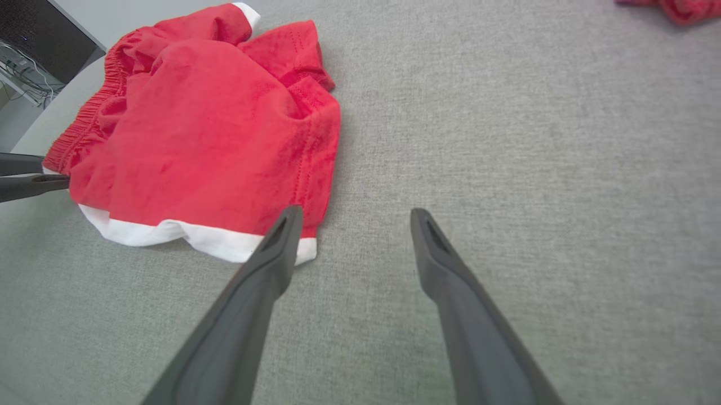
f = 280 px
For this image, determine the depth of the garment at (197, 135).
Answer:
Looks like 17cm.
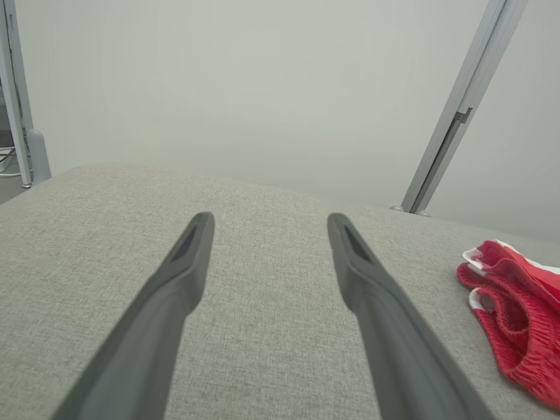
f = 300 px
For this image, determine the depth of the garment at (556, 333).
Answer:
Looks like 21cm.
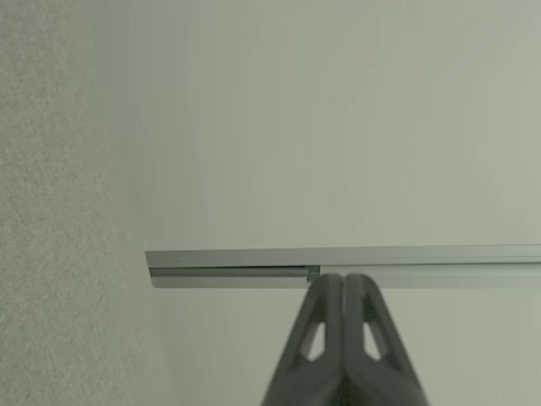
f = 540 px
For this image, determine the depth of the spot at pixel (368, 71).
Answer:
Looks like 65cm.
